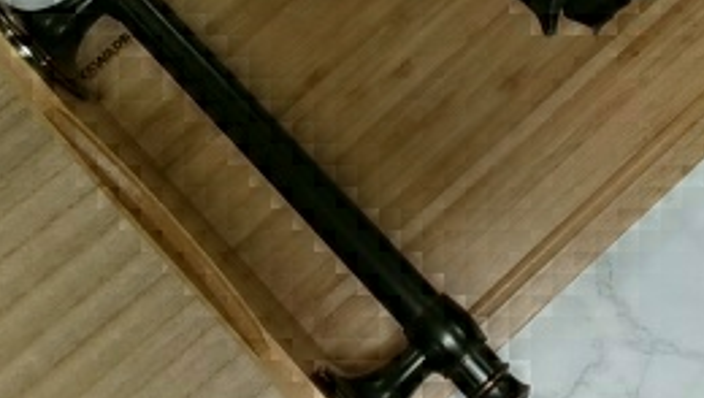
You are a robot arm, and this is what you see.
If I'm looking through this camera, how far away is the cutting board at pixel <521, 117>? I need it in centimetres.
43 centimetres.
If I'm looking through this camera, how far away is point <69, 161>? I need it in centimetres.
44 centimetres.
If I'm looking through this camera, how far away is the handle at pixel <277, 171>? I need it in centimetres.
37 centimetres.
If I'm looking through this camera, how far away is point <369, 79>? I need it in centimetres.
44 centimetres.
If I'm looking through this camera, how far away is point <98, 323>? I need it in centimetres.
43 centimetres.
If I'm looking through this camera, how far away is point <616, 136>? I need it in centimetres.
42 centimetres.
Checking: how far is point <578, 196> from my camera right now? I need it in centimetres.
42 centimetres.
